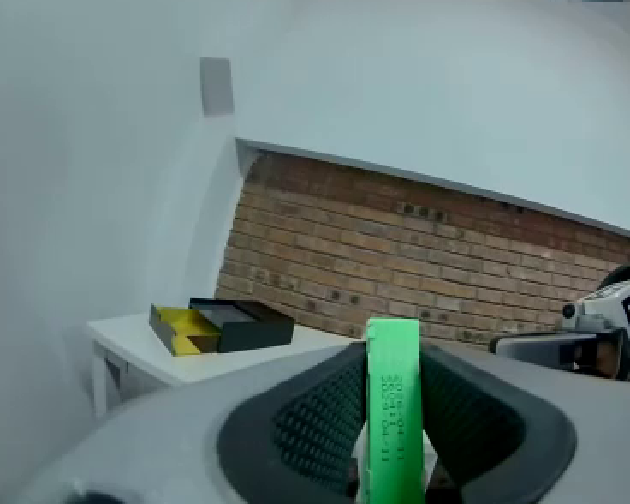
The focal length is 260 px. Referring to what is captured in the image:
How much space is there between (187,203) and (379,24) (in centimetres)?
119.2

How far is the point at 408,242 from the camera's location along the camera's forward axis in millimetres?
1003

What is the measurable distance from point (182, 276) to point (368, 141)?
862mm

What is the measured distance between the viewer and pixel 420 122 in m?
0.883

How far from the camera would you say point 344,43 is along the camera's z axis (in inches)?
38.37

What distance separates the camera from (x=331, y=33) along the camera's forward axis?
994mm

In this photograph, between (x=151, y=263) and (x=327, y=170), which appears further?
(x=327, y=170)

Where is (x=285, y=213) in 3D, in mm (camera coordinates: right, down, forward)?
(-130, -162, 1120)

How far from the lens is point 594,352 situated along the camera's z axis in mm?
155

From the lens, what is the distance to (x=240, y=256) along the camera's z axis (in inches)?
44.91

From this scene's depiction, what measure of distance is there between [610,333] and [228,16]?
4.787 feet

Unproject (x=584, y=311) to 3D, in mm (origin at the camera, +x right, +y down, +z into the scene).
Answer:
(290, 80, 188)

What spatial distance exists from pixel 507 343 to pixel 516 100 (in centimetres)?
120.1

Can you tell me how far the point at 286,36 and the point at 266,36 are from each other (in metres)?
0.152

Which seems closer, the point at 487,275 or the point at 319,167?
the point at 487,275

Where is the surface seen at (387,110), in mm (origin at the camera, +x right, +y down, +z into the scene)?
(271, -570, 912)

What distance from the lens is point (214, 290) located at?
1.149m

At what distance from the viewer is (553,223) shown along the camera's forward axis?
2.813ft

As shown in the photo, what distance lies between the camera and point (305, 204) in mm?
1105

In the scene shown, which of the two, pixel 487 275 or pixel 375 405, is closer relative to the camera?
pixel 375 405

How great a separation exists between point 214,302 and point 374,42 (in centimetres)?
125.9
